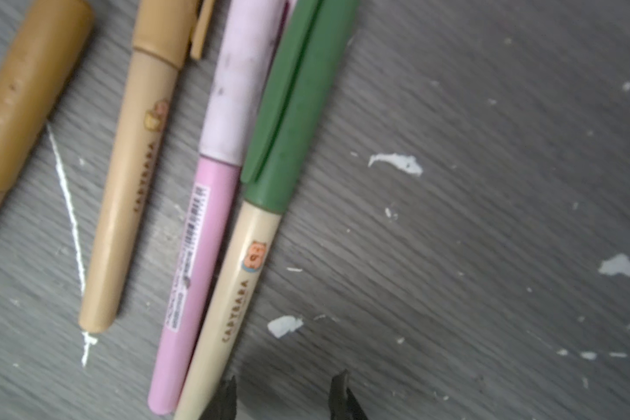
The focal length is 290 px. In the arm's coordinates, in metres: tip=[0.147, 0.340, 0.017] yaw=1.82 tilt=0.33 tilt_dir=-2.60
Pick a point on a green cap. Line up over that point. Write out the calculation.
Green cap: pixel (300, 87)
Where the gripper would land: (284, 381)
Offset right in the image: about 0.004 m
Offset up in the image: about 0.087 m
Image right, in the arm's axes = (cos(yaw), sin(yaw)) = (cos(1.82), sin(1.82)) = (-0.247, 0.969)
Image up, in the arm's axes = (-sin(yaw), cos(yaw)) = (-0.969, -0.247)
Move = offset right * image right + offset up * image up = 0.004 * (-0.247, 0.969) + 0.087 * (-0.969, -0.247) = (-0.085, -0.018) m
Target = tip + move = (0.147, 0.340) + (-0.085, -0.018) = (0.062, 0.322) m
Length of the move = sqrt((-0.085)^2 + (-0.018)^2) = 0.087 m
Lined up before the move (within 0.02 m)? 0.087 >= 0.02, so no
